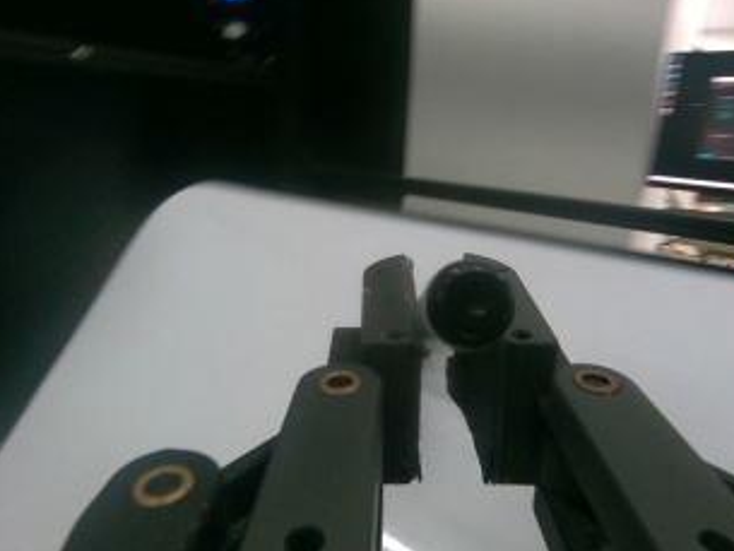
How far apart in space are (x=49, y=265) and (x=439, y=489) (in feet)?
3.510

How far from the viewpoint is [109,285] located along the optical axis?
260 millimetres

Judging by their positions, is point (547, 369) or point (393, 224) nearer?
point (547, 369)

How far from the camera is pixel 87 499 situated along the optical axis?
20.3 cm

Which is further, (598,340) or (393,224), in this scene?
(393,224)

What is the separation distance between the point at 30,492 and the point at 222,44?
1.225 metres

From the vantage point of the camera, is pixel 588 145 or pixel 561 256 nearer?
pixel 561 256

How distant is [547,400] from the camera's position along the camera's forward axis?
7.4cm

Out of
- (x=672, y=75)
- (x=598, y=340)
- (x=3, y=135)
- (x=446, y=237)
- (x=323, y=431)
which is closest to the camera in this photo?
(x=323, y=431)

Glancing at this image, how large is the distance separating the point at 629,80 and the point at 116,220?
1.261 m

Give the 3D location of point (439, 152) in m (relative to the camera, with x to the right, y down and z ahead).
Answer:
(0.221, -0.374, 1.584)

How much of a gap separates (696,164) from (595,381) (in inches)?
58.95

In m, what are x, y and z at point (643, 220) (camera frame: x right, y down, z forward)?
(0.496, -0.099, 0.912)

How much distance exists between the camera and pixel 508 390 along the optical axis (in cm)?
7.7

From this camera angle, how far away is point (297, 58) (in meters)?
1.258

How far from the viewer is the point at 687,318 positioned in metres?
0.151

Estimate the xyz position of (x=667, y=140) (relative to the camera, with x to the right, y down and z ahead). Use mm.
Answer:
(785, -351, 1322)

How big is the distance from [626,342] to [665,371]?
1.3 cm

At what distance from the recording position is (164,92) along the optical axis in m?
1.121

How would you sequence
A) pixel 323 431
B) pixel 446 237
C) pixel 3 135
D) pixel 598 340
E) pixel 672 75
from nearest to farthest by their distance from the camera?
pixel 323 431, pixel 598 340, pixel 446 237, pixel 3 135, pixel 672 75

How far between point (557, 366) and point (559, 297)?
100mm

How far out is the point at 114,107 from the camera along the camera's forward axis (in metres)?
1.052

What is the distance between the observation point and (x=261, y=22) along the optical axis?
123.2 cm
